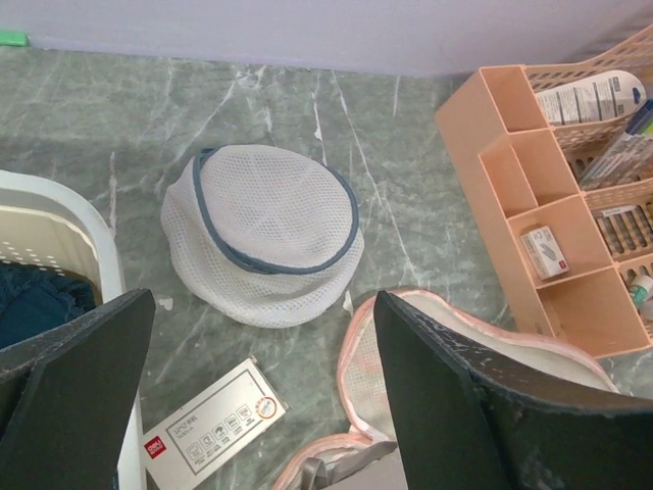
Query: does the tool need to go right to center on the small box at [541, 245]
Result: yes
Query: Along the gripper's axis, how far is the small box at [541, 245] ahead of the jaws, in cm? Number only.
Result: 23.0
